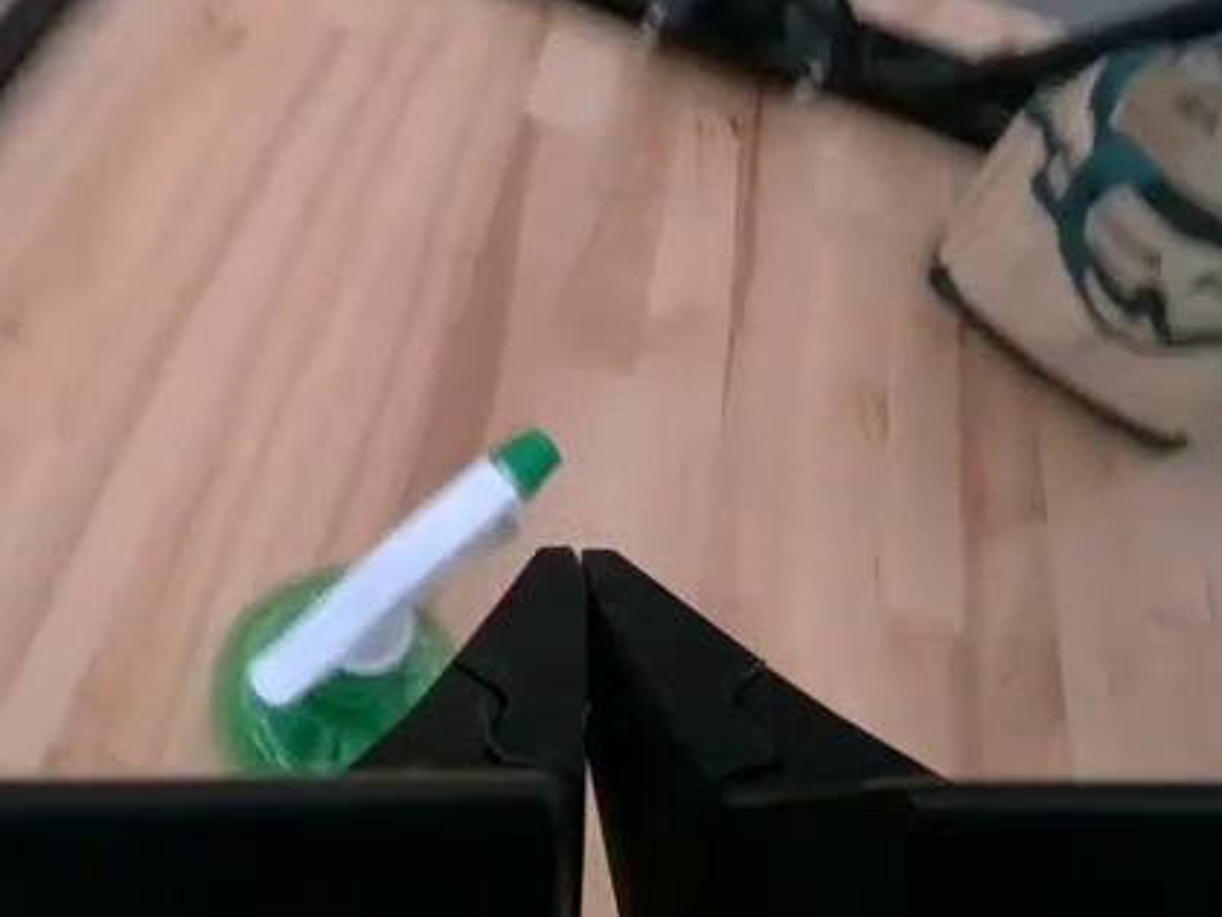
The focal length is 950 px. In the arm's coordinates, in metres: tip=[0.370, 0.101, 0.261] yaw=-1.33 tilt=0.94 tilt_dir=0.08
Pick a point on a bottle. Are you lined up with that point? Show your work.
Bottle: at (336, 650)
Going straight down, the gripper lands at: (372, 901)
Gap right in the picture: about -0.025 m
Gap up in the picture: about 0.038 m
Picture right, in the arm's axes = (cos(yaw), sin(yaw)) = (cos(-1.33), sin(-1.33)) = (0.238, -0.971)
Picture up, in the arm's axes = (-sin(yaw), cos(yaw)) = (0.971, 0.238)
Move = gap right * picture right + gap up * picture up = -0.025 * (0.238, -0.971) + 0.038 * (0.971, 0.238) = (0.031, 0.033) m
New position = tip + move = (0.370, 0.101) + (0.031, 0.033) = (0.401, 0.134) m
Distance to move = sqrt(0.031^2 + 0.033^2) = 0.045 m
Lined up (within 0.02 m)? 0.045 >= 0.02, so no
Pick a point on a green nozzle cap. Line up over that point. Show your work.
Green nozzle cap: at (525, 455)
Going straight down, the gripper lands at: (372, 901)
Gap right in the picture: about 0.018 m
Gap up in the picture: about 0.084 m
Picture right, in the arm's axes = (cos(yaw), sin(yaw)) = (cos(-1.33), sin(-1.33)) = (0.238, -0.971)
Picture up, in the arm's axes = (-sin(yaw), cos(yaw)) = (0.971, 0.238)
Move = gap right * picture right + gap up * picture up = 0.018 * (0.238, -0.971) + 0.084 * (0.971, 0.238) = (0.086, 0.003) m
New position = tip + move = (0.370, 0.101) + (0.086, 0.003) = (0.456, 0.104) m
Distance to move = sqrt(0.086^2 + 0.003^2) = 0.086 m
Lined up already (within 0.02 m)? 0.086 >= 0.02, so no
